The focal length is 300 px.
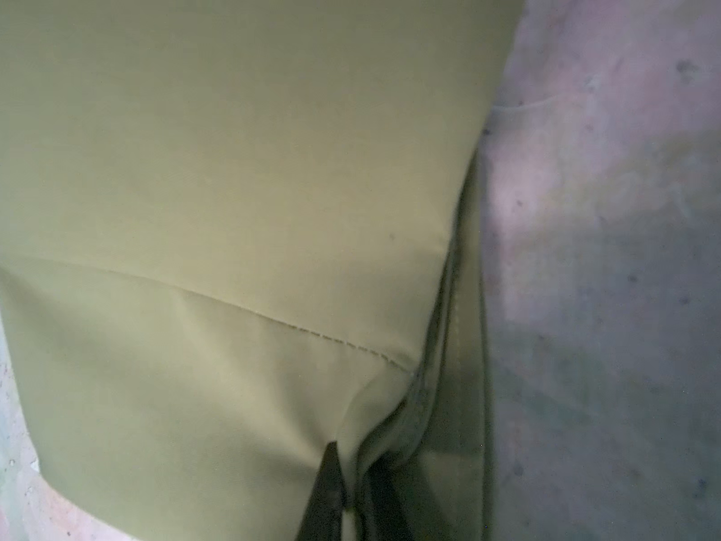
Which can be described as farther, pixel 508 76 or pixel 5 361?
pixel 5 361

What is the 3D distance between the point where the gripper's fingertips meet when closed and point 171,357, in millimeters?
65

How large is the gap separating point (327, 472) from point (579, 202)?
0.092 meters

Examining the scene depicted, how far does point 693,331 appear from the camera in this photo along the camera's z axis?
0.241 feet

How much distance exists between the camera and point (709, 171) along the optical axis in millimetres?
72

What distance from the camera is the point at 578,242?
0.081 m

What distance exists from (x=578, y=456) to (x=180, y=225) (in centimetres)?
12.8

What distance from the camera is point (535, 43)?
8.3cm

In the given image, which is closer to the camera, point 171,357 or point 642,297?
point 642,297

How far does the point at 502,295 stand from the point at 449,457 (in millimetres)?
46

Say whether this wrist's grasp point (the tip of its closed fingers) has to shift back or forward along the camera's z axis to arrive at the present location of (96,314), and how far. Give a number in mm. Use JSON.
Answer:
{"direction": "forward", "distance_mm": 23}

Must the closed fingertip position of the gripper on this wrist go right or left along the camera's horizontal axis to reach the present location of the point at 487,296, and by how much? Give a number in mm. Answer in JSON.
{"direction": "right", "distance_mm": 41}

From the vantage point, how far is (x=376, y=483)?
7.4 cm

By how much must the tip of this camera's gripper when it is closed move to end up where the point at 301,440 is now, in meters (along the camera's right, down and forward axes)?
(-0.015, 0.000, 0.008)

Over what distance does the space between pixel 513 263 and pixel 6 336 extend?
28.2cm

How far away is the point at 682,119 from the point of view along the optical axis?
74 mm

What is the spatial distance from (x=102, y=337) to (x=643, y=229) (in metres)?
0.178

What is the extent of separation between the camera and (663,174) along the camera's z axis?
2.95 inches

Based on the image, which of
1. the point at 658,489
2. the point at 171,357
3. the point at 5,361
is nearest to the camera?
the point at 658,489

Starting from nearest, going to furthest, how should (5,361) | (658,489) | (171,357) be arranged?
(658,489)
(171,357)
(5,361)

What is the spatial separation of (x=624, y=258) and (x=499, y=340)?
3.5 centimetres

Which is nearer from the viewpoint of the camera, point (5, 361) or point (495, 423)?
point (495, 423)

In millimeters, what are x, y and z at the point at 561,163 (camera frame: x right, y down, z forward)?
(51, -26, 82)

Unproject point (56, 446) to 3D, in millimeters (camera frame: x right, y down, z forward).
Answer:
(-172, 93, 162)

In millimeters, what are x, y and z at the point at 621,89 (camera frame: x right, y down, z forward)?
(62, -41, 78)

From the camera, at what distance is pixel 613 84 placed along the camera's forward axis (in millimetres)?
78

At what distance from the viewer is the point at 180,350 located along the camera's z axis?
9.8 centimetres
